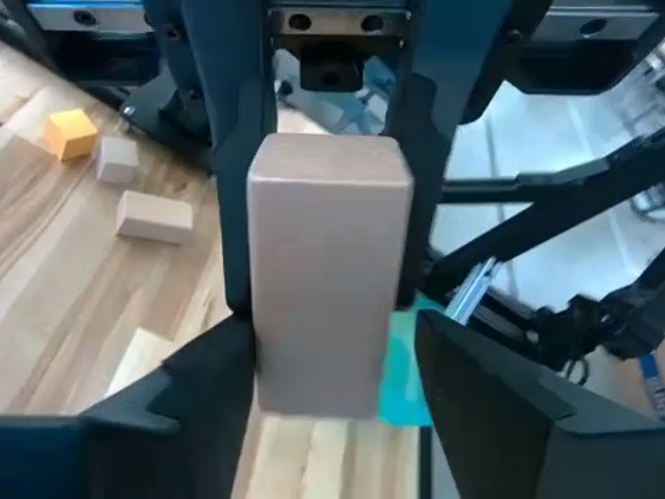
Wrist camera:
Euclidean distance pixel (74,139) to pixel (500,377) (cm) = 41.5
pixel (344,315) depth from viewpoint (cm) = 9.3
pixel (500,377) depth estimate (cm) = 7.4
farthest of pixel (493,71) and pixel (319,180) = pixel (493,71)
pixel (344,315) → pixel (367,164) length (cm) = 3.1
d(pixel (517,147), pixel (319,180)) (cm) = 360.6
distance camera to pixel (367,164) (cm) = 8.7
